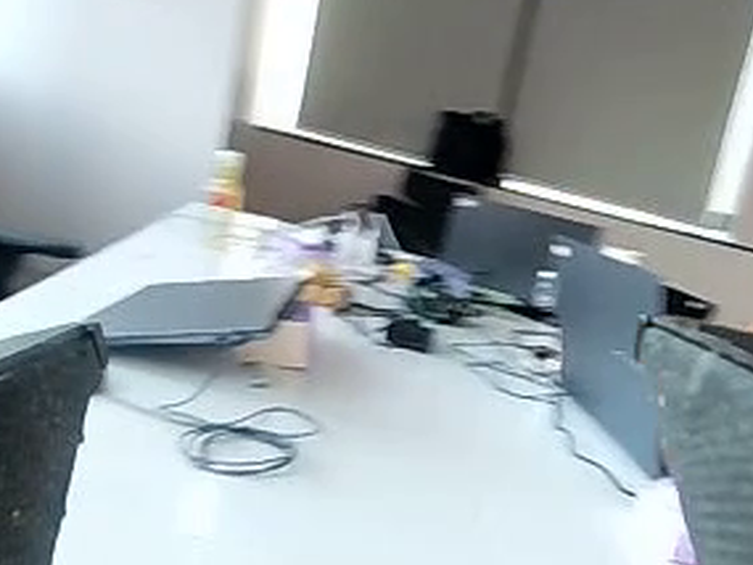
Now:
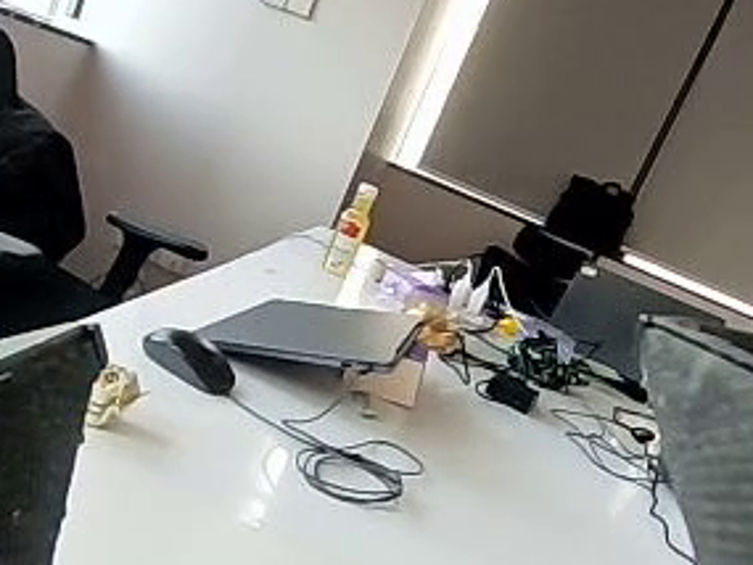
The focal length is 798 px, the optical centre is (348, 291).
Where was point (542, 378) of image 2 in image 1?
[440, 316]
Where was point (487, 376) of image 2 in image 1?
[384, 323]
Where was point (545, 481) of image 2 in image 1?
[444, 413]
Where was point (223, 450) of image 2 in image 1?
[98, 452]
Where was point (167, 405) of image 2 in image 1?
hidden
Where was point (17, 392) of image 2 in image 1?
on the gripper
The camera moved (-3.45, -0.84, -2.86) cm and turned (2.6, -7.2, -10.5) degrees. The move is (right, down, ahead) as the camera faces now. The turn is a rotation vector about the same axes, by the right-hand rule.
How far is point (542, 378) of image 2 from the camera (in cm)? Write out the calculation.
Same point in image 1: (440, 316)
Lens distortion: small
With the camera's turn undone = (440, 316) rotated by (-2.6, 7.2, 10.5) degrees = (534, 379)
Shift in x = 534 - 542 = -8 px, too small to triangulate
Estimated depth ≈ 139.9 cm
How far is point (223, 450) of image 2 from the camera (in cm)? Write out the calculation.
Same point in image 1: (98, 452)
Lens distortion: small
With the camera's turn undone = (98, 452) rotated by (-2.6, 7.2, 10.5) degrees = (175, 446)
Shift in x = 175 - 223 = -48 px
Pixels from centre = 175 - 348 = -173 px
Depth = (focal length * move right - pixels from centre * move ahead) / shift = (798 * (-3.45) - (-173) * (-2.86)) / (-48) = (-2753.1 - 494.78) / (-48) = -3247.88 / (-48) = 67.7 cm
